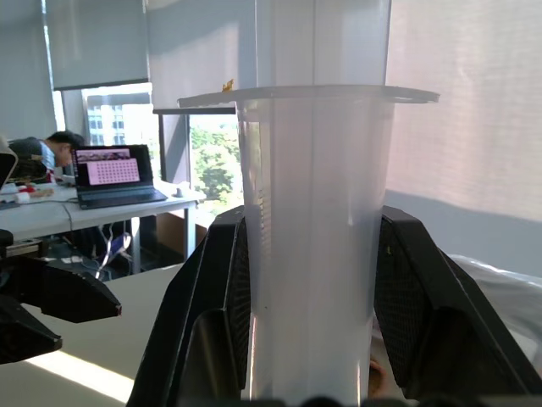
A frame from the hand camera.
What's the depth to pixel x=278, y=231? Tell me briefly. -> By my estimate, pixel x=278, y=231 is 7.9 centimetres from the camera.
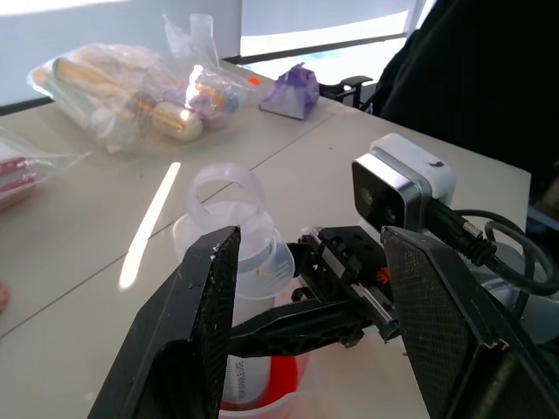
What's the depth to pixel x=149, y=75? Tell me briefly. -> By my estimate, pixel x=149, y=75 is 56.9 centimetres from the camera.
